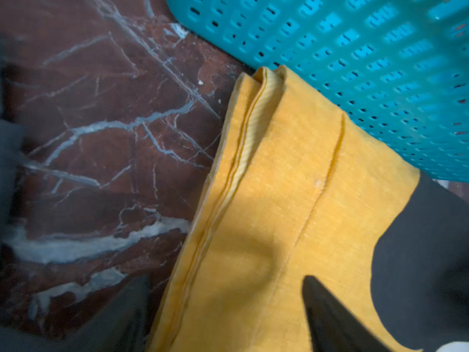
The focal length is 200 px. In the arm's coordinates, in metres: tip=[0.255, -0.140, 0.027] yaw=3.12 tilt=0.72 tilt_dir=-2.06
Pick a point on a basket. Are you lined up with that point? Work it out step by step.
Basket: at (405, 61)
Going straight down, the gripper lands at: (223, 286)
Offset right in the image: about 0.067 m
Offset up in the image: about 0.094 m
Image right, in the arm's axes = (cos(yaw), sin(yaw)) = (cos(3.12), sin(3.12)) = (-1.000, 0.022)
Image up, in the arm's axes = (-sin(yaw), cos(yaw)) = (-0.022, -1.000)
Move = offset right * image right + offset up * image up = 0.067 * (-1.000, 0.022) + 0.094 * (-0.022, -1.000) = (-0.069, -0.093) m
Goal = tip + move = (0.255, -0.140) + (-0.069, -0.093) = (0.186, -0.233) m
Length of the move = sqrt((-0.069)^2 + (-0.093)^2) = 0.116 m
Lined up (within 0.02 m)? 0.116 >= 0.02, so no
